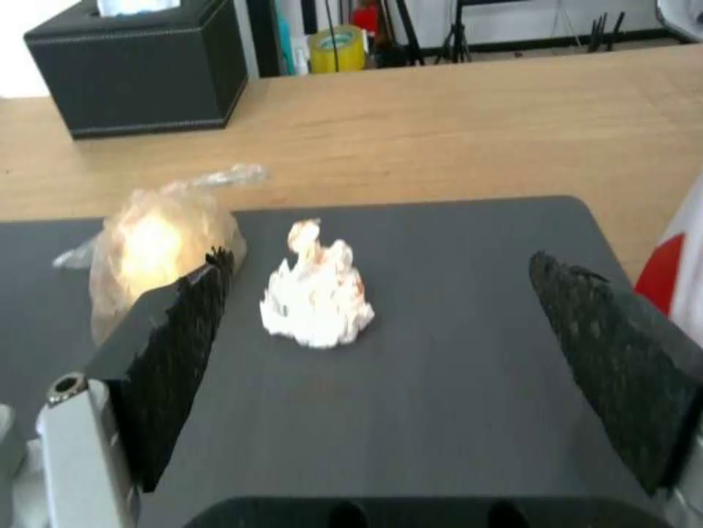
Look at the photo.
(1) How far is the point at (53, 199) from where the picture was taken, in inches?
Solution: 15
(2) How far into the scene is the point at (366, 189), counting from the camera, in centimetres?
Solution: 35
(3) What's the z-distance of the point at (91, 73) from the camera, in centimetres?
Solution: 41
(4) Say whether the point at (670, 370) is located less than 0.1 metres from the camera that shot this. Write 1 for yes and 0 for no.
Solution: 1
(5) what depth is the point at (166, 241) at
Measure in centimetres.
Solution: 23
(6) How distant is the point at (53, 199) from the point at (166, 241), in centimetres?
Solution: 24
